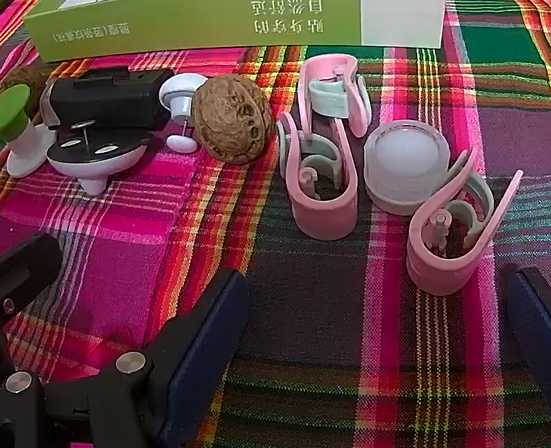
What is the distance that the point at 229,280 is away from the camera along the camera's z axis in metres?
0.11

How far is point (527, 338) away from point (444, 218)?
0.138 feet

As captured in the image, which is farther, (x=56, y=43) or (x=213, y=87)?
(x=56, y=43)

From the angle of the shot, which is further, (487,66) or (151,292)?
(487,66)

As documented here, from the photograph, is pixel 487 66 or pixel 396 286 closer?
pixel 396 286

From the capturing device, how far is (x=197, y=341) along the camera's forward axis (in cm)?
8.9

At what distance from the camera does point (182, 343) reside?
8.8cm

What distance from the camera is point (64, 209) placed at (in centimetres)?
16.2

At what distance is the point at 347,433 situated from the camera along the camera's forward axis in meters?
0.10

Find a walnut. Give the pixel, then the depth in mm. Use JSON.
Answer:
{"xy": [233, 119], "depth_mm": 138}

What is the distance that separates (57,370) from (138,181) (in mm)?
78

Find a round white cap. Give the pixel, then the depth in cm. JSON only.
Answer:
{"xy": [409, 162], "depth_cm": 12.4}

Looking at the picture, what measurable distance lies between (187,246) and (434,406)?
90 millimetres

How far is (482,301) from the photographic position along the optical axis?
0.363ft

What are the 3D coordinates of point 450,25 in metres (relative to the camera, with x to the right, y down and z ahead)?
(0.085, -0.099, 0.183)

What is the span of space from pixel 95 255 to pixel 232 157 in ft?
0.20

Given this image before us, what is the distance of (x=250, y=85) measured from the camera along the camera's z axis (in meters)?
0.15

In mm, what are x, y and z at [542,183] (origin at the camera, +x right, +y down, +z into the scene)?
(91, -12, 126)

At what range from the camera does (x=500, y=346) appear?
103 mm
